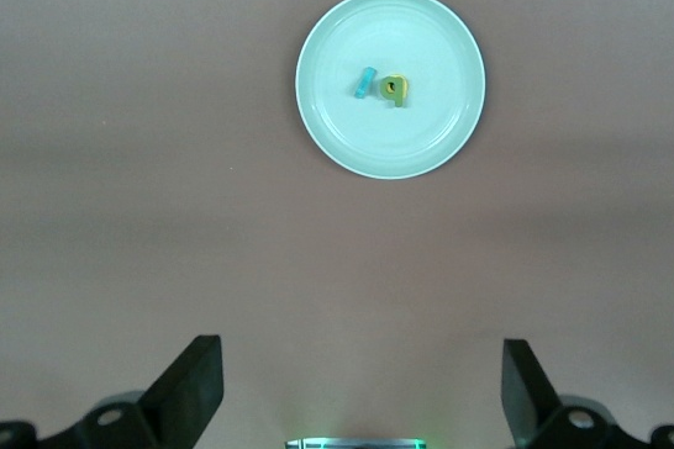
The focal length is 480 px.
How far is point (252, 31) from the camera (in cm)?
50.6
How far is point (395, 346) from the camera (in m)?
0.621
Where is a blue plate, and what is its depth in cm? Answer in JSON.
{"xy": [390, 31], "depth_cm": 50.2}
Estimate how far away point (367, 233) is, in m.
0.575
